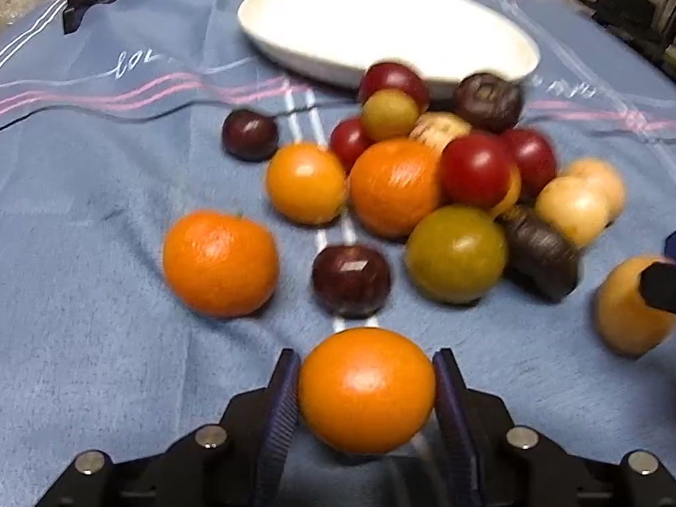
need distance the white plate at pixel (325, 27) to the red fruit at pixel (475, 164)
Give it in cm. 26 centimeters
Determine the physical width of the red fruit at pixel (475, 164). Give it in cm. 3 centimeters
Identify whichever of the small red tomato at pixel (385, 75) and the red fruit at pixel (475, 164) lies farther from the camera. the small red tomato
